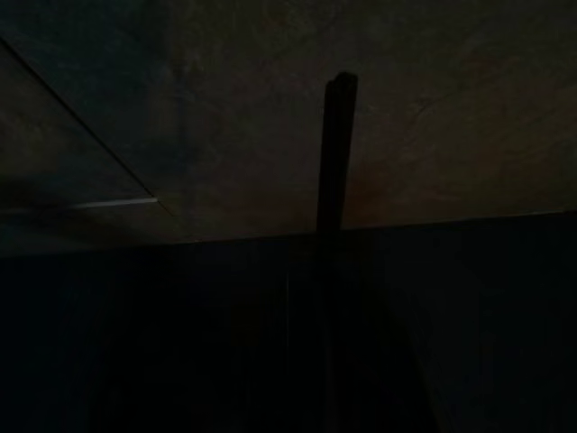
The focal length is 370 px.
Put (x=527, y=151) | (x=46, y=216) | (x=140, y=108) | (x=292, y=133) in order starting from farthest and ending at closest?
(x=46, y=216) > (x=527, y=151) > (x=292, y=133) > (x=140, y=108)

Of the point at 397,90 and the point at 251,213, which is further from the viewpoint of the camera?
the point at 251,213

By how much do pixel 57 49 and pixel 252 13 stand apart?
0.300 ft

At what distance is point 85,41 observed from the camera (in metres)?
0.163

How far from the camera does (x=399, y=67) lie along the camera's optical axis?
203 millimetres

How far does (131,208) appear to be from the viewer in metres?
0.409

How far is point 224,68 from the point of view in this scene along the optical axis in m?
0.189

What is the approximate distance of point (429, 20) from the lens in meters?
0.172

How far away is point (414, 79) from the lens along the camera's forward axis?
0.216m

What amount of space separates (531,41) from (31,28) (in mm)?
242

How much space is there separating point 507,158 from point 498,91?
145 mm

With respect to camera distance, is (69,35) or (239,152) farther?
(239,152)

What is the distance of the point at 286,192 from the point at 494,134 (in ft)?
0.663

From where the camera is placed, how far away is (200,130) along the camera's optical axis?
25.1 centimetres

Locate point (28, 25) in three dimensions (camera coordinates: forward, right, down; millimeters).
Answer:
(153, -108, -78)

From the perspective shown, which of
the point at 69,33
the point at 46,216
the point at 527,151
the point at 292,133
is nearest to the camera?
the point at 69,33

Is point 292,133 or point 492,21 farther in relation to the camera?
point 292,133

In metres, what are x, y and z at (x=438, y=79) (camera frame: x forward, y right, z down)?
(0.218, 0.092, -0.079)

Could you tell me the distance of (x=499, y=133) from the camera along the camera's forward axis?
301 mm

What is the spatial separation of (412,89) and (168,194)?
25.5 centimetres

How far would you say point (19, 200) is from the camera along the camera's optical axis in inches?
13.97

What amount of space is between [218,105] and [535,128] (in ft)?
0.847

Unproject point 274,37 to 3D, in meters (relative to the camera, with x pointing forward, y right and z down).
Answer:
(0.172, -0.006, -0.082)
